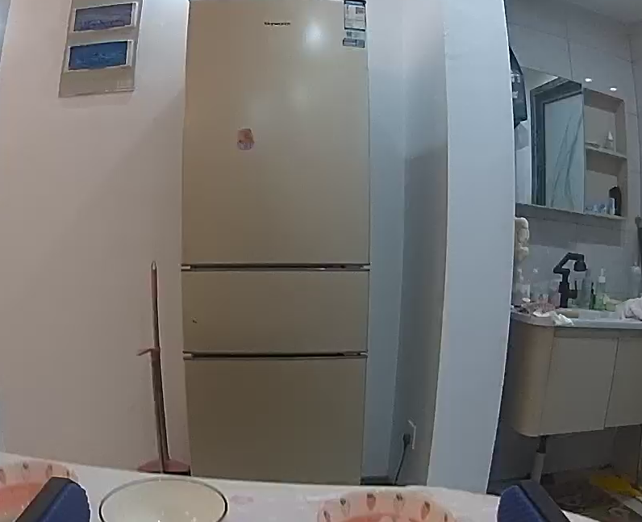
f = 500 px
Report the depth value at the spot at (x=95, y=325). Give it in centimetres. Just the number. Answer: 173.7
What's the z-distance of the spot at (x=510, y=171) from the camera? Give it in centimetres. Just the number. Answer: 148.8
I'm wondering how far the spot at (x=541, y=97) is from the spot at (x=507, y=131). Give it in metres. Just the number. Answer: 0.694
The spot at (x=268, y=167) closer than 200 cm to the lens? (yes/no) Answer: yes
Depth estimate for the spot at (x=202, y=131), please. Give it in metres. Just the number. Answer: 1.307
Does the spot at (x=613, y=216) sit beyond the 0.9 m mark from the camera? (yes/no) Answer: yes
